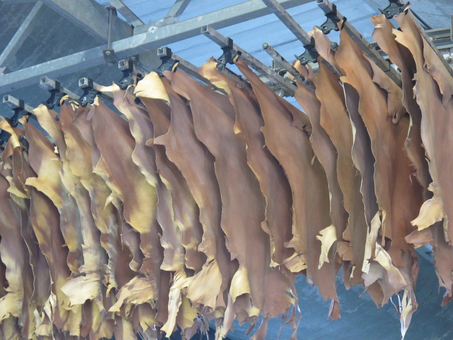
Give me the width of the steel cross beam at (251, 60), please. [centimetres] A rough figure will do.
4 cm or so.

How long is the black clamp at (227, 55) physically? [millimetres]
Roughly 150 mm at its longest.

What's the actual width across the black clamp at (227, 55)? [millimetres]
Roughly 81 mm.

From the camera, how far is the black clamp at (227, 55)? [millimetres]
It's 4487 mm away.

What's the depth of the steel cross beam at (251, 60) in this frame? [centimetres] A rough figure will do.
The depth is 453 cm.

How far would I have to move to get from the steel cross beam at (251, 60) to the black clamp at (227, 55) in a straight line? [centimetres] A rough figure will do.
12 cm

